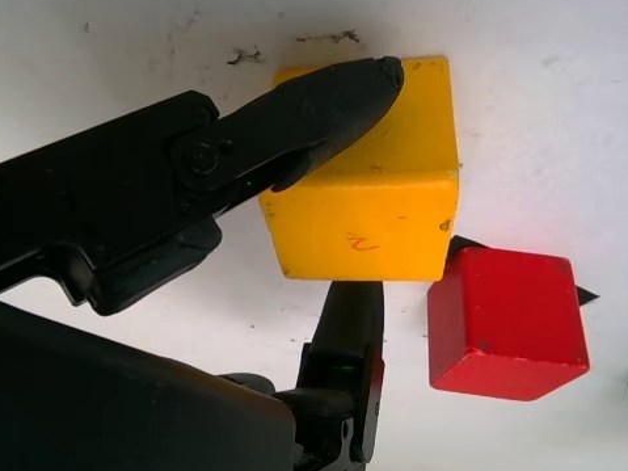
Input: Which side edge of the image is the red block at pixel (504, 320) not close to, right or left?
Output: left
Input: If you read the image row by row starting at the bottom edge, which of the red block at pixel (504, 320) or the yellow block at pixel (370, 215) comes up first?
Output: the red block
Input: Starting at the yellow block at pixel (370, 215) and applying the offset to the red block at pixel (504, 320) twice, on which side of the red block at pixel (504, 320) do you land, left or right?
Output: right
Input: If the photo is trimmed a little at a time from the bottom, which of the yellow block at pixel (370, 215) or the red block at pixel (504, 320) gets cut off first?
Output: the red block
